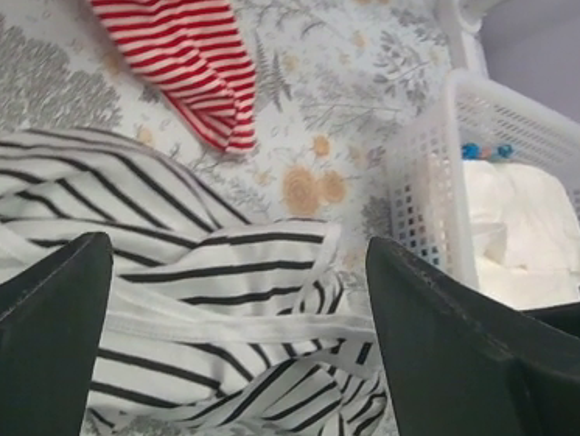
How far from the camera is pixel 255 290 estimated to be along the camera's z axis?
38.1 centimetres

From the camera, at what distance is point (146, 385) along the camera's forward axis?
1.066ft

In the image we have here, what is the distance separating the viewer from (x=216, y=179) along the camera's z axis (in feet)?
1.543

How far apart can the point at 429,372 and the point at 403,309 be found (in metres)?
0.018

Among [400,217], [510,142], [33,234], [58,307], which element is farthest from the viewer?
[510,142]

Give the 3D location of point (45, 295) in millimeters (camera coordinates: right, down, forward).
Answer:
(-41, 13, 101)

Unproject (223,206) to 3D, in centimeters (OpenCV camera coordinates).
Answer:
(-4.7, -0.8, 42.7)

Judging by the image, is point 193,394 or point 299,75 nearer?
point 193,394

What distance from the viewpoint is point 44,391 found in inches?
4.00

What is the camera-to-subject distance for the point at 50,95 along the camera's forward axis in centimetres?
38.9

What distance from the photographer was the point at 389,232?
0.601 m

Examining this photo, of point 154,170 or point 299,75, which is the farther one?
point 299,75

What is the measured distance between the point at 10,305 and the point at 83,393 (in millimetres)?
42

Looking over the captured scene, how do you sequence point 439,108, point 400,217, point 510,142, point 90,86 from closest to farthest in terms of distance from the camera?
point 90,86, point 439,108, point 400,217, point 510,142

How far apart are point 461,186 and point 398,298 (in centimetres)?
40.1

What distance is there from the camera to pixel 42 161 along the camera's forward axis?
32.3cm

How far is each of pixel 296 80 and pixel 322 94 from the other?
3.4 centimetres

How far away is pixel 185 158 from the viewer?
1.491 ft

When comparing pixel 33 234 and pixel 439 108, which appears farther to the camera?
pixel 439 108

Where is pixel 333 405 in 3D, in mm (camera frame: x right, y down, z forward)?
(32, 139, 467)

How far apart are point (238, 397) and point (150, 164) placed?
16.0 centimetres

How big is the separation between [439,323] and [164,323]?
26.2 centimetres

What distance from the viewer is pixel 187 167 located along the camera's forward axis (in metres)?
0.454
